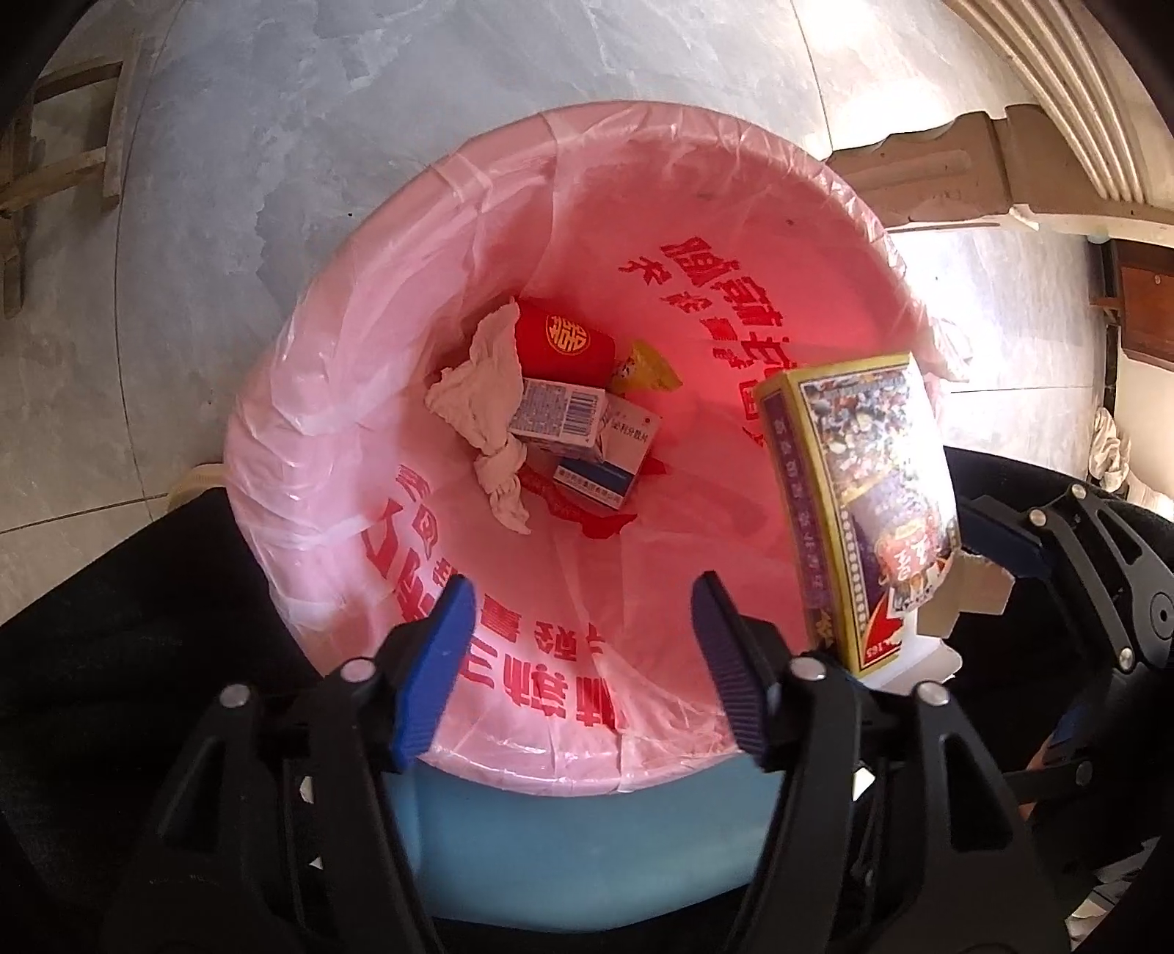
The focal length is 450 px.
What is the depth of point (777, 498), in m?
0.25
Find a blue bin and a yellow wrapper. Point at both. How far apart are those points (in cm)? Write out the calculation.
Blue bin: pixel (588, 852), depth ≈ 18.8 cm
Yellow wrapper: pixel (646, 368), depth ≈ 31.3 cm
Difference across the image ≈ 29.2 cm
Depth difference = 31.3 − 18.8 = 12.5 cm
Total distance = √(difference across the image² + depth difference²) = √(29.2² + 12.5²) = 31.8 cm
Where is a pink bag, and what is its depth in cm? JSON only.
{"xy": [331, 412], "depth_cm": 10.1}
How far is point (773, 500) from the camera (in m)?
0.25
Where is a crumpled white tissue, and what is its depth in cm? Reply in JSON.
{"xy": [485, 412], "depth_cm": 29.1}
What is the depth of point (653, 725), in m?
0.19
